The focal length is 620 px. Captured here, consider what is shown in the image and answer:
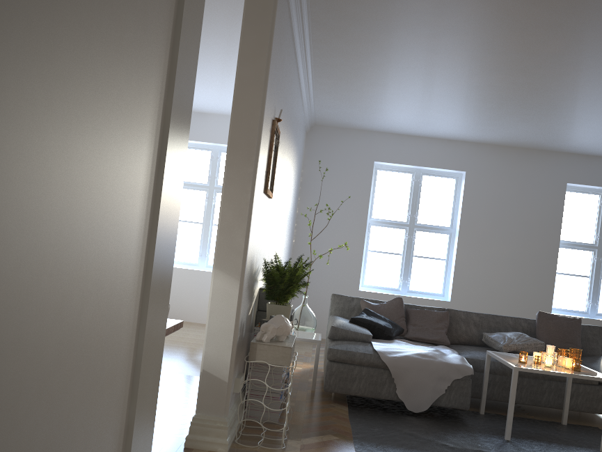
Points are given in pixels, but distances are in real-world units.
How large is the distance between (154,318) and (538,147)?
25.4 ft

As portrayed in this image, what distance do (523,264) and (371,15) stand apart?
482 cm

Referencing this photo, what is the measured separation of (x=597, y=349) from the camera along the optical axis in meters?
5.68

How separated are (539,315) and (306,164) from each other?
368 cm

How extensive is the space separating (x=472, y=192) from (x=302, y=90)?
3.10 metres

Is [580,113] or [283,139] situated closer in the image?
[283,139]

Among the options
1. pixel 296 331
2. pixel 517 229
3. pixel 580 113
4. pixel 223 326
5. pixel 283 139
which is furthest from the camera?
pixel 517 229

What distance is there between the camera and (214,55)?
18.7 feet

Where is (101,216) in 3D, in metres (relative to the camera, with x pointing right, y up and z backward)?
(-0.26, 0.01, -0.81)

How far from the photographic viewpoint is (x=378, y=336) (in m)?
5.15

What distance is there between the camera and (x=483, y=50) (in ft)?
15.6

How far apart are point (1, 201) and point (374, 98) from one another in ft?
20.3

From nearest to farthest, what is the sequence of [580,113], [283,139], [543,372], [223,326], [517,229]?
[223,326] < [543,372] < [283,139] < [580,113] < [517,229]

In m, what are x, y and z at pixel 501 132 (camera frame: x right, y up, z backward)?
(2.38, 1.10, -7.38)

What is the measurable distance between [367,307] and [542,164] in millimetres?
3829

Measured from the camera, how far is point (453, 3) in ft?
13.1

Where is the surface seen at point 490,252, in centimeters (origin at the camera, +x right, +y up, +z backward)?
(248, -35, -806)

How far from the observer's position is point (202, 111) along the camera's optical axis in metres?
8.23

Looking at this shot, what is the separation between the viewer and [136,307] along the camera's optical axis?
1008 millimetres

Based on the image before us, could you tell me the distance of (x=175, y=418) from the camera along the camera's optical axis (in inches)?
146

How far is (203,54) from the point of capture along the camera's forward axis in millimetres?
5711

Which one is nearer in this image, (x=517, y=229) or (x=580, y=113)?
(x=580, y=113)

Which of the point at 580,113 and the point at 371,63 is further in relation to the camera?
the point at 580,113
